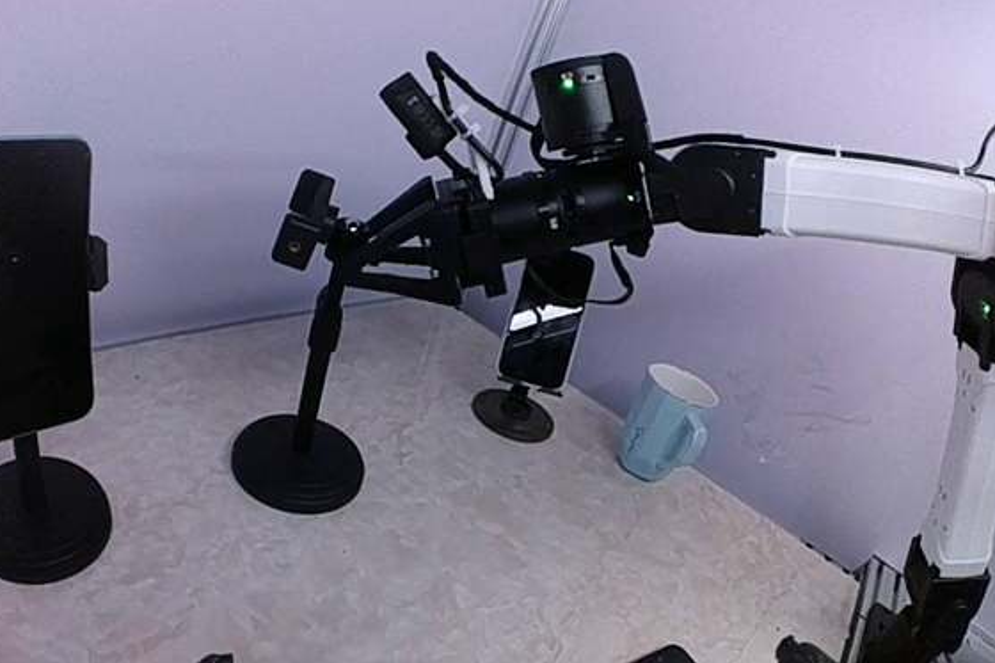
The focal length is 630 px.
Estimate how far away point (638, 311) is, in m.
0.827
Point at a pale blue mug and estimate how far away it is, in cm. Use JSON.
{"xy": [667, 423], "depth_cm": 62.8}
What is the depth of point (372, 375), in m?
0.675
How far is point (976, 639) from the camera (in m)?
0.584
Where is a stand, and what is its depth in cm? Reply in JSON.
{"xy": [39, 518], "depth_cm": 33.5}
